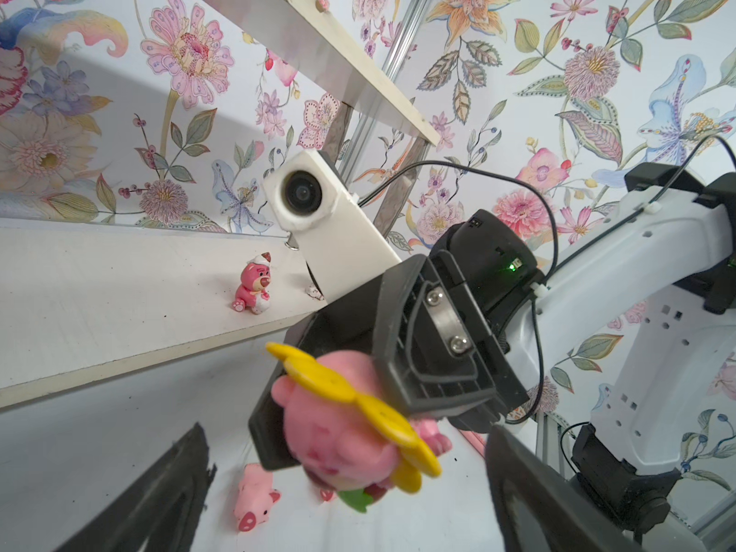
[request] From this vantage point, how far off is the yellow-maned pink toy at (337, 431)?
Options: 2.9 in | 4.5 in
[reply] 2.9 in
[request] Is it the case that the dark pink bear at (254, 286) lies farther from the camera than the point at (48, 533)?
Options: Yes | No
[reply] Yes
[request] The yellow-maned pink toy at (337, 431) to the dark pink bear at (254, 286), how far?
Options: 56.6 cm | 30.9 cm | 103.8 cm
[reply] 30.9 cm
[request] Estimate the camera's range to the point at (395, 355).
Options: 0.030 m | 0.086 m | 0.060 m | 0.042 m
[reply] 0.086 m
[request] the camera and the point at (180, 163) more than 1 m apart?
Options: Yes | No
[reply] No
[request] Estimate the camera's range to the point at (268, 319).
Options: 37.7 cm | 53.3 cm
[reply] 37.7 cm
